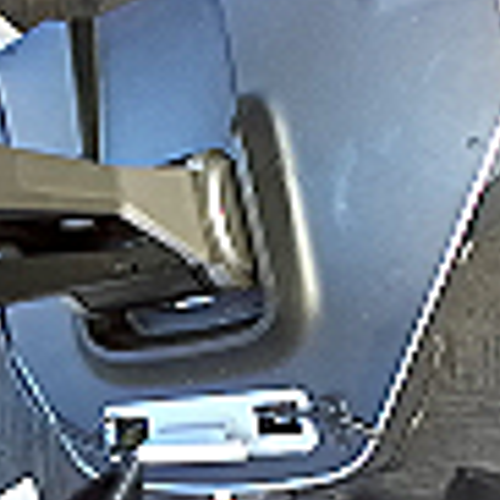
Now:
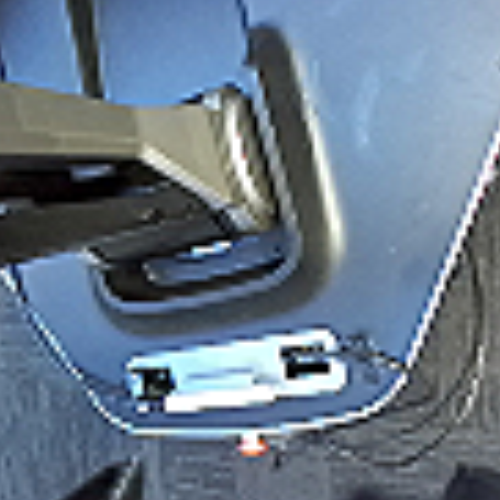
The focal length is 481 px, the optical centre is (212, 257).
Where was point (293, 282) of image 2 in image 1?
[271, 338]
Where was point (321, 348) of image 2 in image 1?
[293, 406]
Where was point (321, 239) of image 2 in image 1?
[298, 298]
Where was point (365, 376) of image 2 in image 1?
[337, 437]
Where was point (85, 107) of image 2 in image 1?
[67, 166]
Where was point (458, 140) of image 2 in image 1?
[429, 211]
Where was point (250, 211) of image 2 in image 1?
[227, 269]
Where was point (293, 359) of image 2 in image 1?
[267, 418]
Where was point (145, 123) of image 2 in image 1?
[126, 183]
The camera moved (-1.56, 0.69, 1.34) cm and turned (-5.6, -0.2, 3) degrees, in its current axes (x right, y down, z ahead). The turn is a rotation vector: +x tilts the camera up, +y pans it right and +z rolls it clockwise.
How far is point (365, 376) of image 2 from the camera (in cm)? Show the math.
Match in image 1: (337, 437)
Lens distortion: small
Without the rotation = (337, 437) rotated by (5.6, 0.2, -3) degrees = (343, 379)
Disparity in x = 343 − 365 = -22 px
Pixels from centre = 343 − 212 = 131 px
Depth = (focal length × move right − pixels from centre × move ahead) / disparity = (481 × (-1.56) − 131 × 1.34) / (-22) = (-750.36 − 175.54) / (-22) = -925.9 / (-22) = 42.1 cm
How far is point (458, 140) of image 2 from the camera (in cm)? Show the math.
Match in image 1: (429, 211)
Lens distortion: small
Without the rotation = (429, 211) rotated by (5.6, 0.2, -3) degrees = (430, 151)
Disparity in x = 430 − 458 = -28 px
Pixels from centre = 430 − 212 = 218 px
Depth = (focal length × move right − pixels from centre × move ahead) / disparity = (481 × (-1.56) − 218 × 1.34) / (-28) = (-750.36 − 292.12) / (-28) = -1042.48 / (-28) = 37.2 cm
